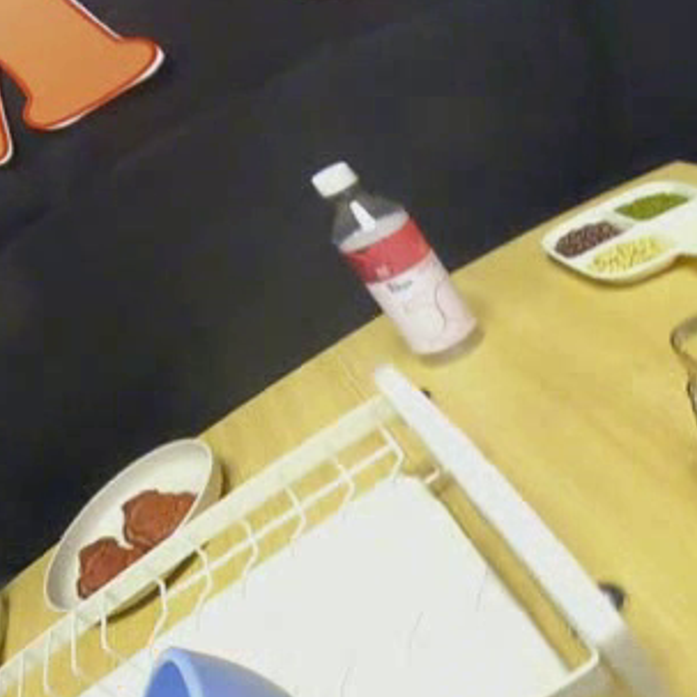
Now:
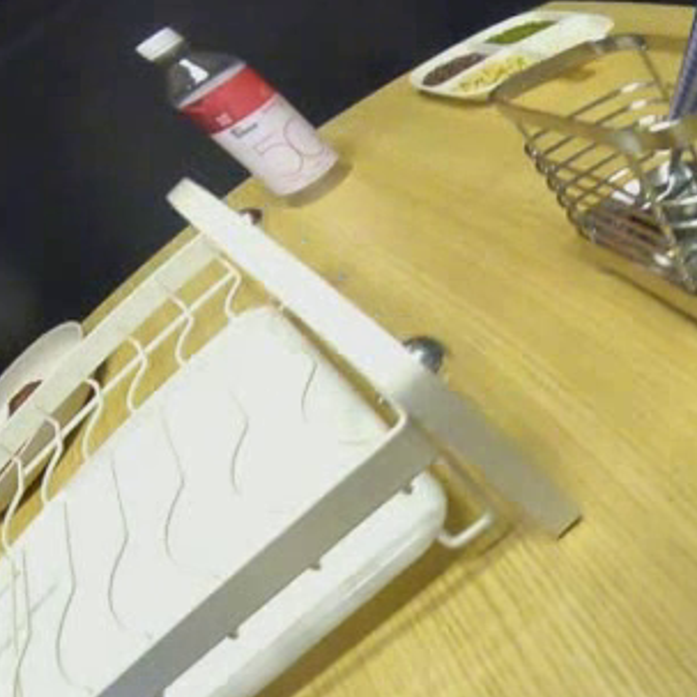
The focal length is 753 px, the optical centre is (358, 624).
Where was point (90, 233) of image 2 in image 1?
[210, 337]
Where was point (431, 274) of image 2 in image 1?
[561, 470]
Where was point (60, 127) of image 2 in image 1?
[210, 235]
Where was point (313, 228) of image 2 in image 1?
[448, 392]
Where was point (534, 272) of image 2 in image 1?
[660, 489]
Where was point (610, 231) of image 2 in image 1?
out of view
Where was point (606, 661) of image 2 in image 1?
out of view
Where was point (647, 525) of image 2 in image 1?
out of view
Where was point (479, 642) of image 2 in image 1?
out of view
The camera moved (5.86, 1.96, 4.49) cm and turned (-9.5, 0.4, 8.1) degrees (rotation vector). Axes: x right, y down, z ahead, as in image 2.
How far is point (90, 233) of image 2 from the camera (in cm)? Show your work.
In image 1: (210, 337)
Lens distortion: too large to triangulate
Depth by eye ≈ 60.6 cm
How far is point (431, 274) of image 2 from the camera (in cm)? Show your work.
In image 1: (561, 470)
Lens distortion: too large to triangulate
Depth by eye ≈ 34.8 cm
